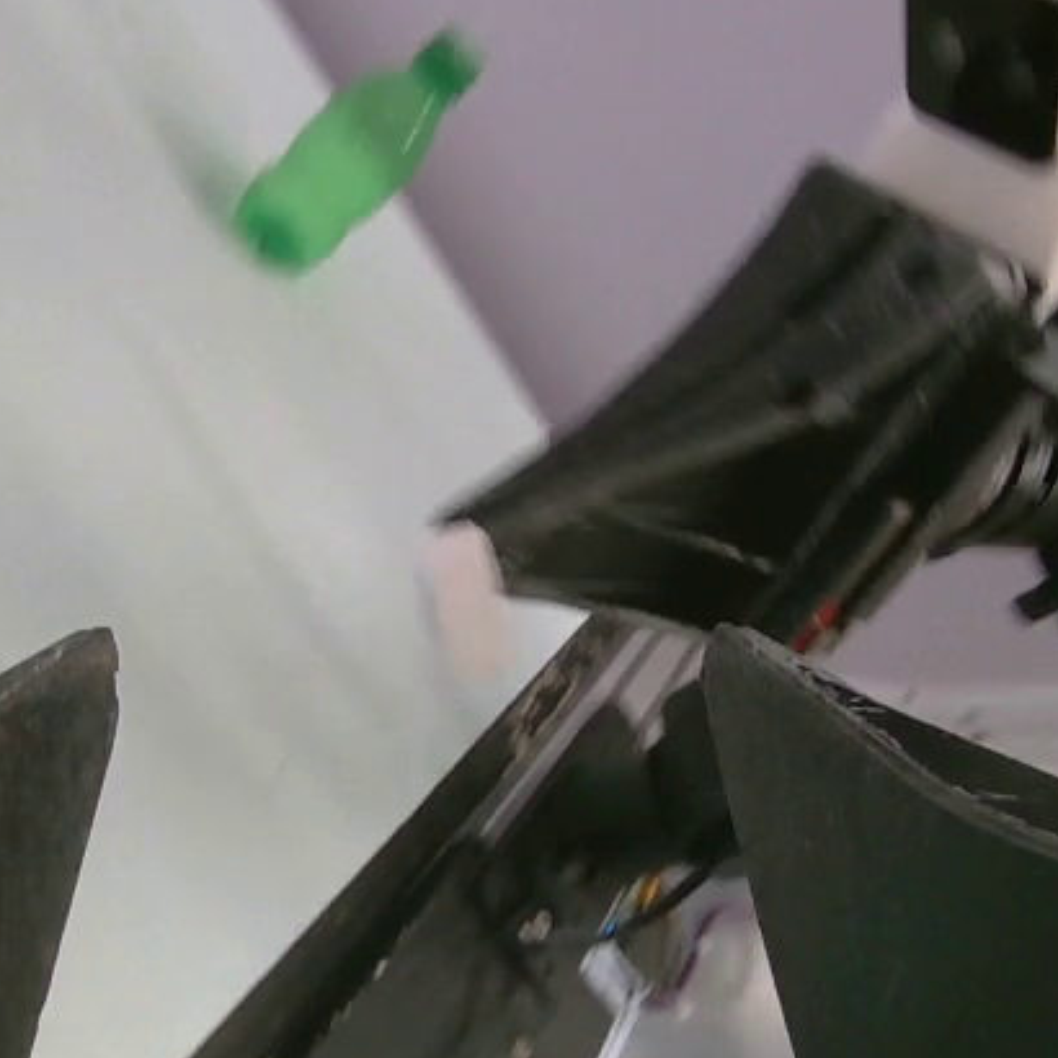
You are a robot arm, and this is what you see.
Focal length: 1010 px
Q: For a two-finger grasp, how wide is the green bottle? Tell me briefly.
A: 2.2 inches or so.
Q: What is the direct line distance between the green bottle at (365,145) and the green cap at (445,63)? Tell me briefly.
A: About 2.3 inches, straight-line.
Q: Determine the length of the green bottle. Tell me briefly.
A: 6.4 inches end to end.
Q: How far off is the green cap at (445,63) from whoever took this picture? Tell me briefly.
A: It's 19.7 inches away.
